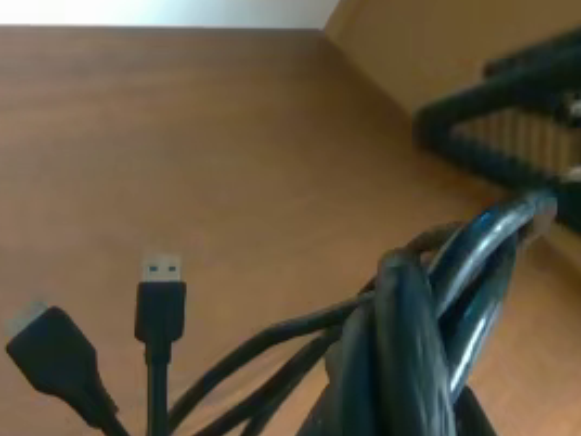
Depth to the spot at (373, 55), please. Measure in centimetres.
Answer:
103.8
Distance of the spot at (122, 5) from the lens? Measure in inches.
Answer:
30.3
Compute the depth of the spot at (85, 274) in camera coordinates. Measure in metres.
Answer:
0.523
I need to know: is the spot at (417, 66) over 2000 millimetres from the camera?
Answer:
no
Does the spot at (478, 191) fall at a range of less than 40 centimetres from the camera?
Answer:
no
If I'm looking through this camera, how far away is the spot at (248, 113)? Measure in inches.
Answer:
31.0
